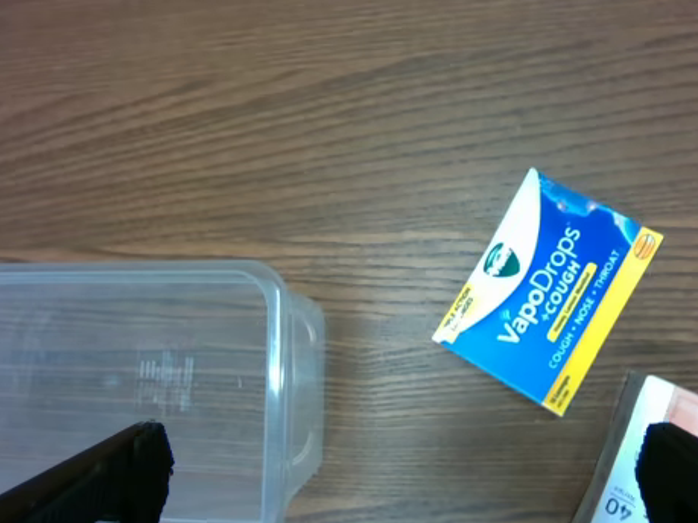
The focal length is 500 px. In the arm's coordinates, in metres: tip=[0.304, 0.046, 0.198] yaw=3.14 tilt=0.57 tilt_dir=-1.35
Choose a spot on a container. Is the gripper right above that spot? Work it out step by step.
Container: pixel (75, 350)
Going straight down, the gripper lands at: (446, 370)
Gap right in the image ≈ -0.258 m
Gap up in the image ≈ 0.009 m
Image right, in the arm's axes = (cos(yaw), sin(yaw)) = (cos(3.14), sin(3.14)) = (-1.000, 0.002)
Image up, in the arm's axes = (-sin(yaw), cos(yaw)) = (-0.002, -1.000)
Move = gap right · image right + gap up · image up = -0.258 · (-1.000, 0.002) + 0.009 · (-0.002, -1.000) = (0.258, -0.010) m
Target = tip + move = (0.304, 0.046) + (0.258, -0.010) = (0.562, 0.036) m
Distance to move = √(0.258² + (-0.010)²) = 0.258 m
Lined up (within 0.02 m)? 0.258 ≥ 0.02, so no
